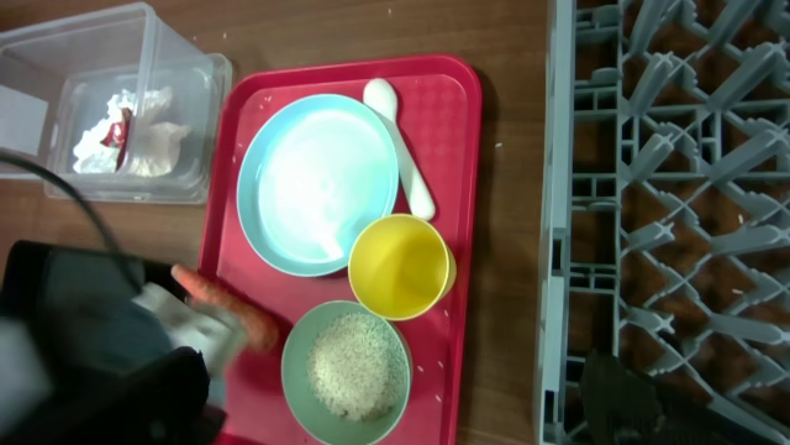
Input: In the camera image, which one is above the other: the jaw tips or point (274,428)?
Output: the jaw tips
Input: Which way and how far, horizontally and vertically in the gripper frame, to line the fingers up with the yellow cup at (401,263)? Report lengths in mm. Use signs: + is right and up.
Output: (9, -113)
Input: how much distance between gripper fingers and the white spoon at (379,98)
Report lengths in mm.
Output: 339
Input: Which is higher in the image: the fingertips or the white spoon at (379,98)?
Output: the white spoon at (379,98)
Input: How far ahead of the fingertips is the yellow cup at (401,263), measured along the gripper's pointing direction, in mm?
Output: 240
